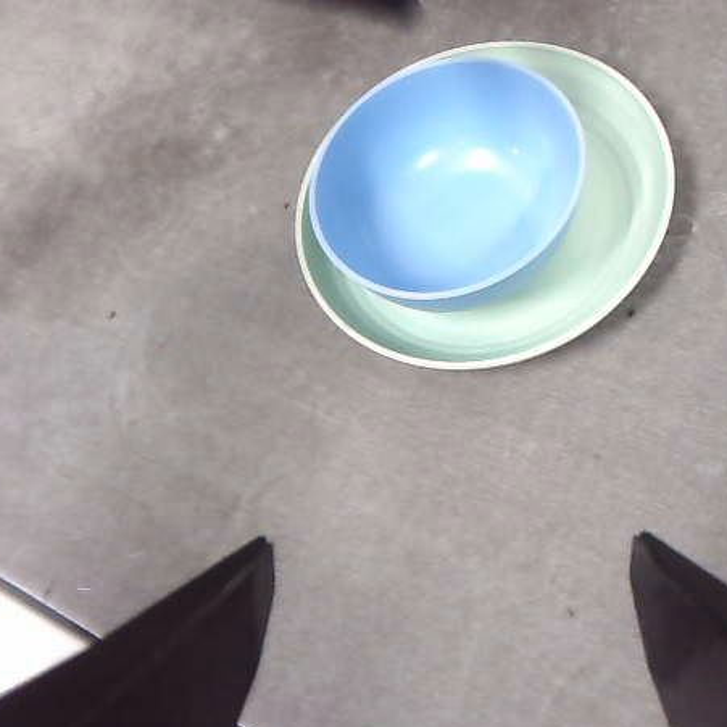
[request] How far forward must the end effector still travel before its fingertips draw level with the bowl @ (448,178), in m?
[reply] I'd say 0.327 m.
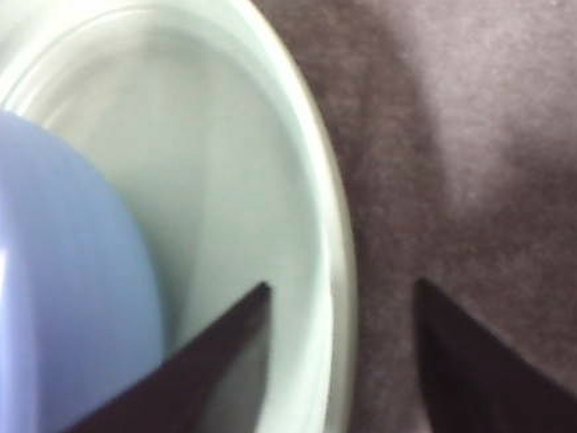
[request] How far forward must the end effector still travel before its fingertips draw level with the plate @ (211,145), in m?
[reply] I'd say 0.045 m.
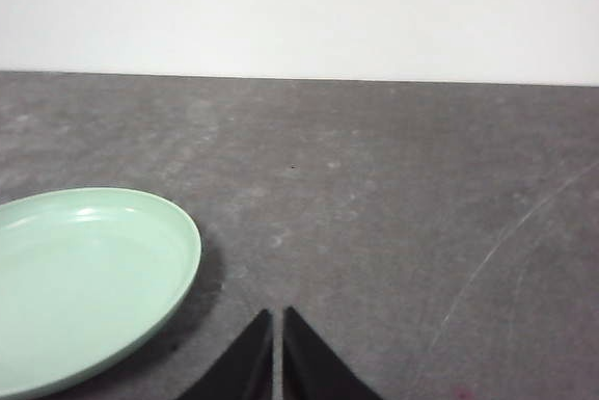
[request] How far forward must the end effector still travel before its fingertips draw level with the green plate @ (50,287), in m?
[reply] I'd say 0.174 m.
